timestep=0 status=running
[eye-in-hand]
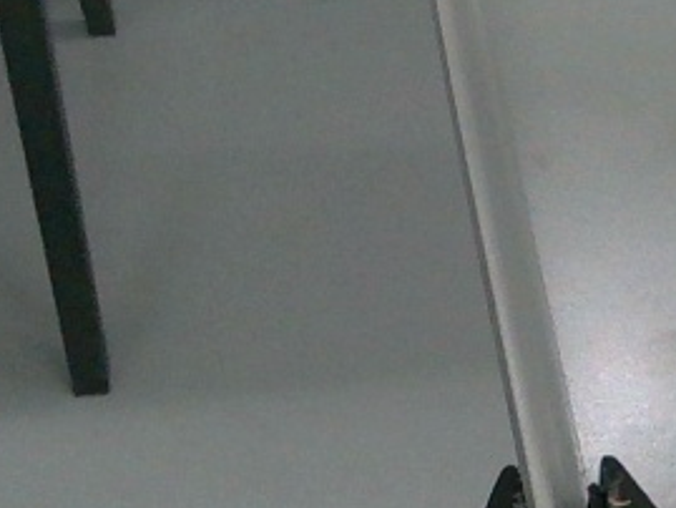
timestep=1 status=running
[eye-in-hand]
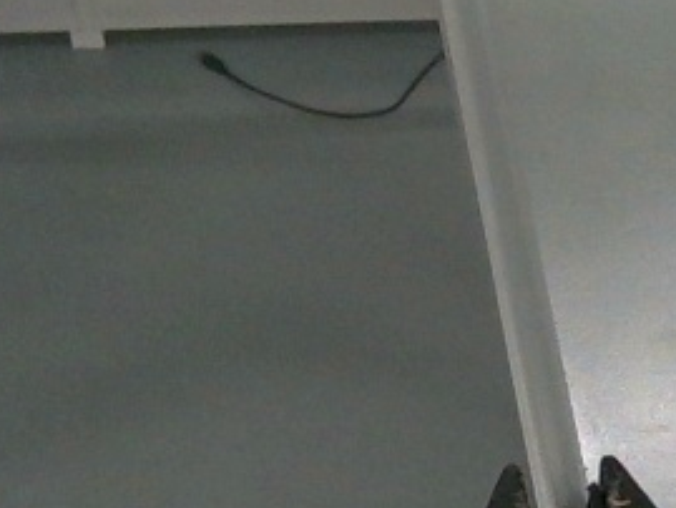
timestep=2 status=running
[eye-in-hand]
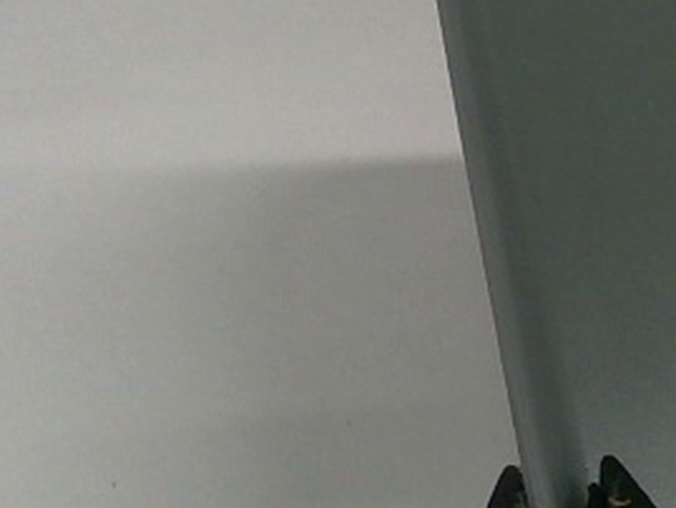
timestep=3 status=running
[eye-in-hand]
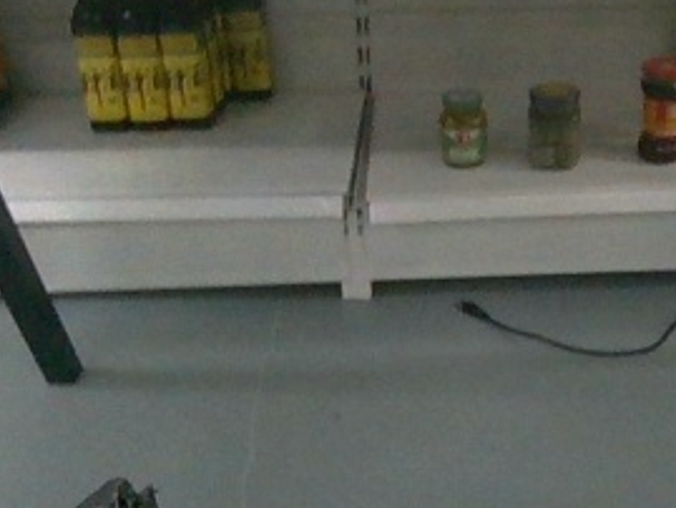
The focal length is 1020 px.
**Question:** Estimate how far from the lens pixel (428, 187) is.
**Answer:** 139.5 cm.

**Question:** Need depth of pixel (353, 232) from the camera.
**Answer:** 139.8 cm.

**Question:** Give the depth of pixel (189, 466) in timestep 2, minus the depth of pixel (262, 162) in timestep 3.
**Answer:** -128.0 cm.

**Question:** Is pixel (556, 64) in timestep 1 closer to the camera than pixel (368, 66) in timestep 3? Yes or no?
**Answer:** Yes.

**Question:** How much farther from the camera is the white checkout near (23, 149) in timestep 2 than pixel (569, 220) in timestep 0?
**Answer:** 13.5 cm.

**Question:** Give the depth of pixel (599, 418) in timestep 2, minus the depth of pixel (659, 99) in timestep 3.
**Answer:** -124.0 cm.

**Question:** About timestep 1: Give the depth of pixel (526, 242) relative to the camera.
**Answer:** 11.2 cm.

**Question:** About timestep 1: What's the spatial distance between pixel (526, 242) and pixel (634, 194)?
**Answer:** 1.7 cm.

